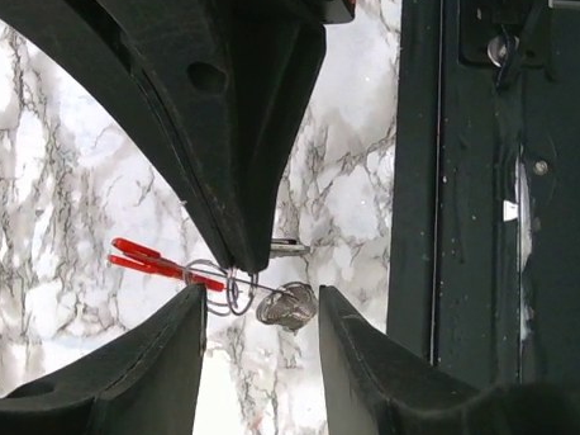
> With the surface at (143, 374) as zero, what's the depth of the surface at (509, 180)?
311 millimetres.
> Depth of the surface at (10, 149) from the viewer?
392 millimetres.
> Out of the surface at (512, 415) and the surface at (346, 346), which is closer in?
The surface at (512, 415).
